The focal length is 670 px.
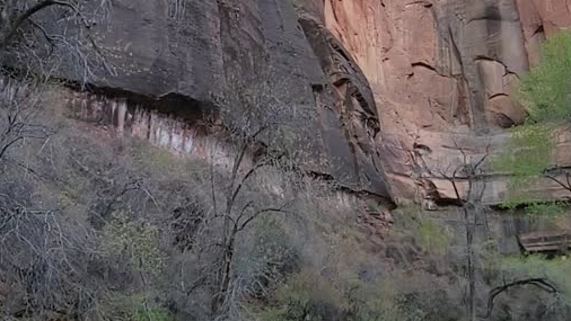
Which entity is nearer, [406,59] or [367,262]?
[367,262]

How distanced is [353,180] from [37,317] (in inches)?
828

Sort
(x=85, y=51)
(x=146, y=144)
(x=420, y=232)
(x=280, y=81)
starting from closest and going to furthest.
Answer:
(x=85, y=51)
(x=146, y=144)
(x=280, y=81)
(x=420, y=232)

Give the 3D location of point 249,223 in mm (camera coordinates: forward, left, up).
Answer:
(15267, 815, -1447)

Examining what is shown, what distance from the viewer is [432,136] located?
140ft

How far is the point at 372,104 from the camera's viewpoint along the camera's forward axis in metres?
35.8

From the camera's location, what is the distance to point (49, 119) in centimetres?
1496

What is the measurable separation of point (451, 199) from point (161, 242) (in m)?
29.6

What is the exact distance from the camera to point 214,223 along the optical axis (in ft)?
48.9

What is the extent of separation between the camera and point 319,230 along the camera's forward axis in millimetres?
22177

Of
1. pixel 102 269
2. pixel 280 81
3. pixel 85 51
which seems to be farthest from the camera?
pixel 280 81

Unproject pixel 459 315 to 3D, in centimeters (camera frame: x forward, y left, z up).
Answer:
(2591, -669, -599)

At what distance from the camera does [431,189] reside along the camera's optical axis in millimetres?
40716

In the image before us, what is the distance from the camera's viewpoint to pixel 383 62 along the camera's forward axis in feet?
145

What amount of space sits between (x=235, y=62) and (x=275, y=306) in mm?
11039

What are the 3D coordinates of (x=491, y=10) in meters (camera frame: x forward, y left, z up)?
(48.72, -14.74, 10.76)

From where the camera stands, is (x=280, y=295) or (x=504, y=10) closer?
(x=280, y=295)

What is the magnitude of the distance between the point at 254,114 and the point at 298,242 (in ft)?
13.2

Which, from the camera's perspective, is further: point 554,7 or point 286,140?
point 554,7

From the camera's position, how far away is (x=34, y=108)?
9566 millimetres

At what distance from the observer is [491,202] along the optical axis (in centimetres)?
4095

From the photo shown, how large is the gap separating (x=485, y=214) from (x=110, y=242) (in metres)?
30.2

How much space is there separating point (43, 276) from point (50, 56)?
3.15m
